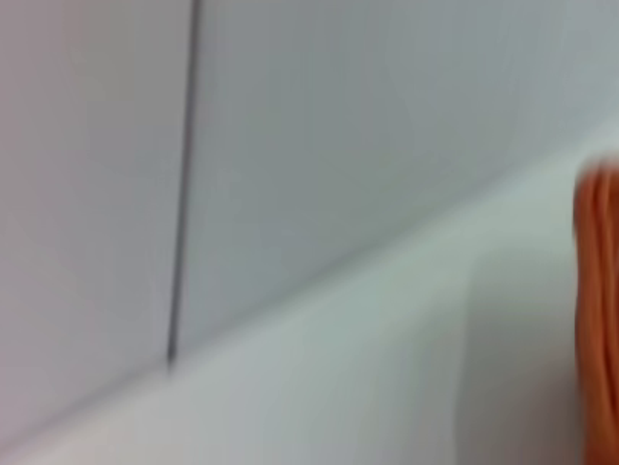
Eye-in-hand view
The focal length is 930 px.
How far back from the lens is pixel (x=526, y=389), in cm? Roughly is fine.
49 centimeters
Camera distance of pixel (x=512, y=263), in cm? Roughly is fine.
55 centimeters
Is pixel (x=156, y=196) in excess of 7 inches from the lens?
yes
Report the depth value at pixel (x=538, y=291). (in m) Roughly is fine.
0.54 meters
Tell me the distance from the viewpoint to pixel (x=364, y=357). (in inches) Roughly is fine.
19 inches
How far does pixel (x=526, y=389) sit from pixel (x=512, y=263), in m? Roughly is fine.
0.09 meters
